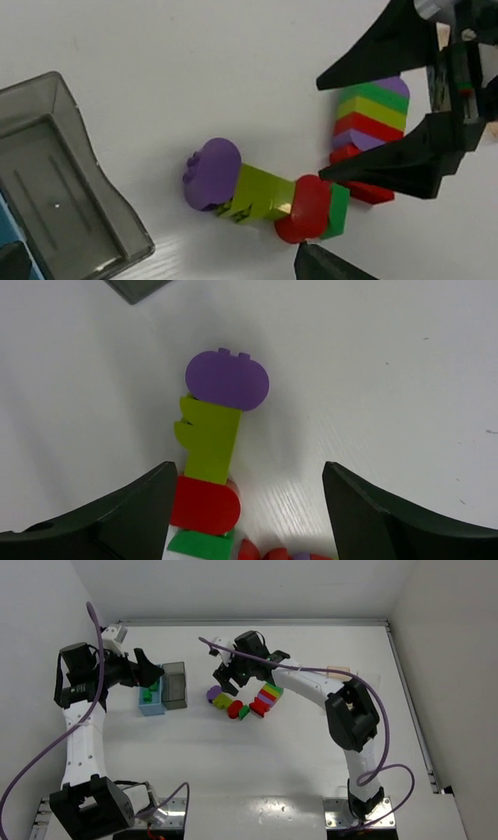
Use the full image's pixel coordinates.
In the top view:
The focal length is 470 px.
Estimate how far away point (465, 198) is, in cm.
54.2
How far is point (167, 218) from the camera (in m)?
0.423
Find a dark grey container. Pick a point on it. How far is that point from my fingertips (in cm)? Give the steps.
Where the fingertips would meet: at (159, 254), depth ≈ 14.9 cm
Dark grey container: at (52, 189), depth ≈ 39.7 cm
Forward = object depth − fingertip depth = 39.7 − 14.9 = 24.8 cm
Right of the fingertips ≈ -10.3 cm
Down from the fingertips ≈ -2.4 cm
Distance = √(forward² + right² + down²) = √(24.8² + (-10.3)² + (-2.4)²) = 27.0 cm
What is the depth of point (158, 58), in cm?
46.5
